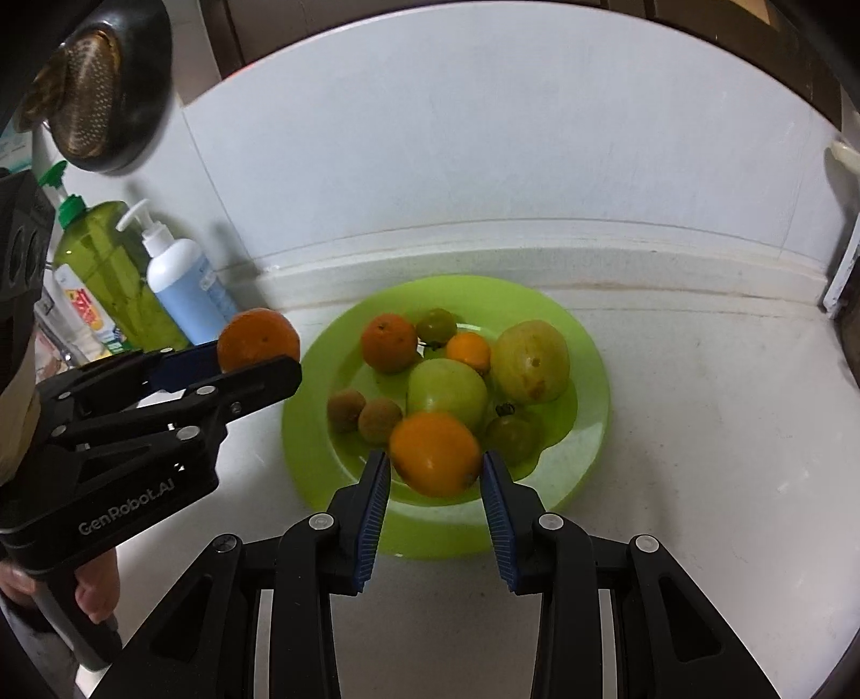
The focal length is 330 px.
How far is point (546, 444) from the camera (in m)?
0.179
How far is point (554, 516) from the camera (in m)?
0.077
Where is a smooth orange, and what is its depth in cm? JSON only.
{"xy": [436, 455], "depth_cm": 10.6}
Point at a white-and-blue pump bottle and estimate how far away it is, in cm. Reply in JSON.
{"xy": [183, 285], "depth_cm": 21.5}
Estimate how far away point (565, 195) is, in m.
0.225
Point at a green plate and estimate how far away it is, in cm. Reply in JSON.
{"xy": [586, 355], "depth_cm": 20.4}
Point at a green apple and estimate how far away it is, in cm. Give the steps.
Pixel: (446, 390)
Endpoints: (407, 382), (488, 402)
Apparent size = √((488 - 407)² + (402 - 382)²) = 83 px
Physical size ≈ 4.6 cm
Depth = focal length × physical size / apparent size = 330 × 4.6 / 83 = 18.3 cm
